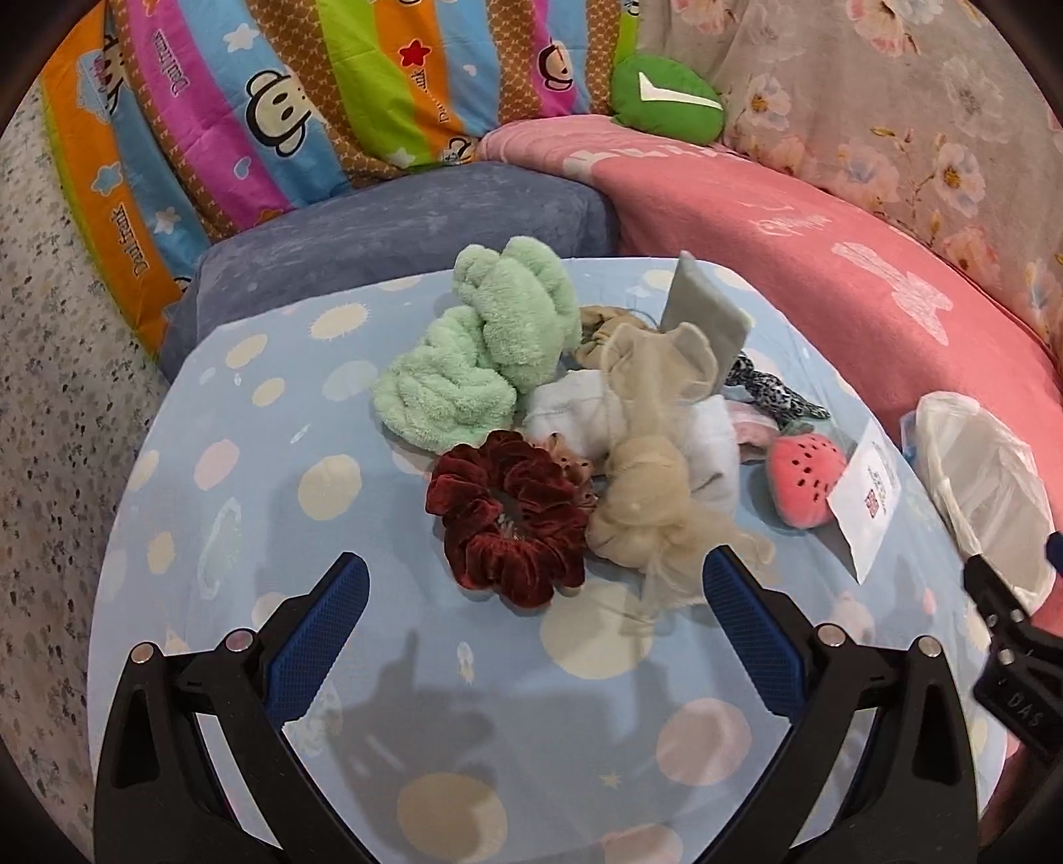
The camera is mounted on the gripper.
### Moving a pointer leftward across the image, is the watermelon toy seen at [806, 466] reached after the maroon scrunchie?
no

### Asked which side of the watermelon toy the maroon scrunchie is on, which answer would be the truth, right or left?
left

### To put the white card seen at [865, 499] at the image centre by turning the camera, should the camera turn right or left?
right

